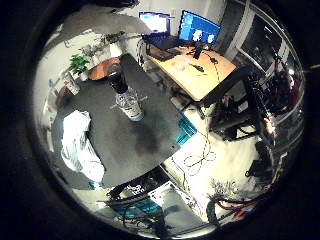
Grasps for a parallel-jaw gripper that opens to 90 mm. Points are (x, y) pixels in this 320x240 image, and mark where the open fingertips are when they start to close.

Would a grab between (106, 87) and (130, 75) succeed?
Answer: Yes

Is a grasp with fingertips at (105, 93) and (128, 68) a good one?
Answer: Yes

